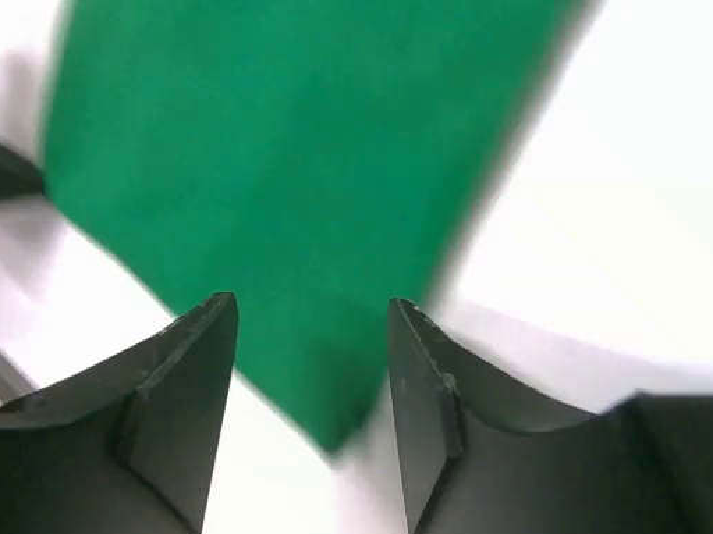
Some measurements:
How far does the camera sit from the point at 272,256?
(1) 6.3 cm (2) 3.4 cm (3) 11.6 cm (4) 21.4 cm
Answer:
(4) 21.4 cm
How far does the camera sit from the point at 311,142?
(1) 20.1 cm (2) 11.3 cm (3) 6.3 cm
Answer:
(1) 20.1 cm
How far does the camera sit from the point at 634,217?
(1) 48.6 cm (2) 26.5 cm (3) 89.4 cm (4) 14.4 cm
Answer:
(4) 14.4 cm
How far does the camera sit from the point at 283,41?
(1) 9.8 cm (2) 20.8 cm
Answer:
(2) 20.8 cm
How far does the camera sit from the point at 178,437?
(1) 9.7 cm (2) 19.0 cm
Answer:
(1) 9.7 cm
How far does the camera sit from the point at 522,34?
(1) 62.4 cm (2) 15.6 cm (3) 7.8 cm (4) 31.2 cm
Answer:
(2) 15.6 cm
